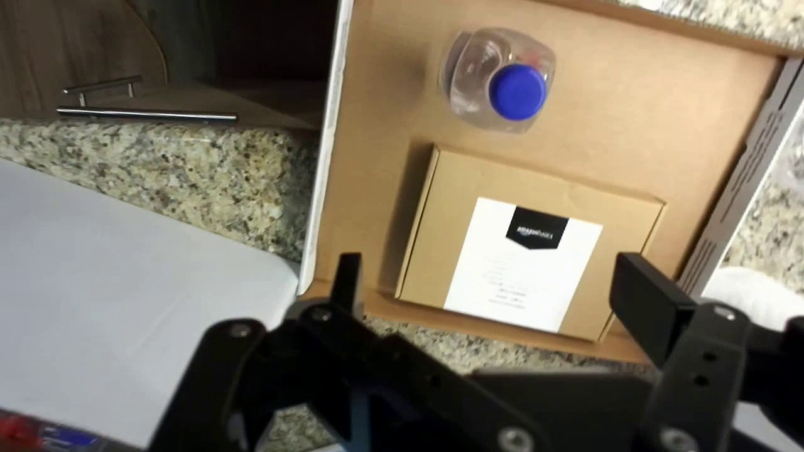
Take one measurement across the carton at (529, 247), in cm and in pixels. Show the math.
Actual size ~ 16.6 cm
Edge pixels: (511, 324), (548, 172)
Apparent size = sqrt((548 - 511)**2 + (324 - 172)**2) = 156 px
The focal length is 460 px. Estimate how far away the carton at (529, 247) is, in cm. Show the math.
Distance from the camera = focal length * actual size / apparent size = 460 * 16.6 / 156 = 48.9 cm
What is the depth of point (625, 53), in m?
0.414
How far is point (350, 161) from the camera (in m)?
0.454
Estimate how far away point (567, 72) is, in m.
0.421
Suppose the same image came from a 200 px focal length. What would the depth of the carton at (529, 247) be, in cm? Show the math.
Distance from the camera = focal length * actual size / apparent size = 200 * 16.6 / 156 = 21.3 cm
